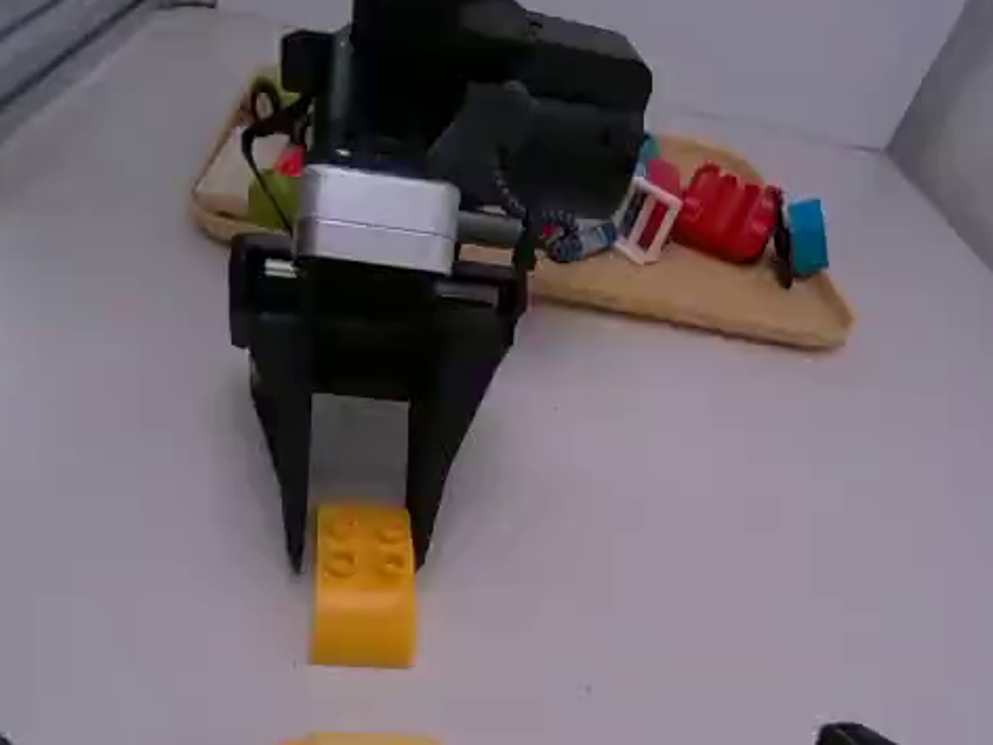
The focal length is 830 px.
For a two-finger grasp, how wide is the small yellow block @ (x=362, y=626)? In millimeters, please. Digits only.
30
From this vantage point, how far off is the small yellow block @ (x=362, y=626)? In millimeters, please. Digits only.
253
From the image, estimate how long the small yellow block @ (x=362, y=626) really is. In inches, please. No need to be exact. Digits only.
2
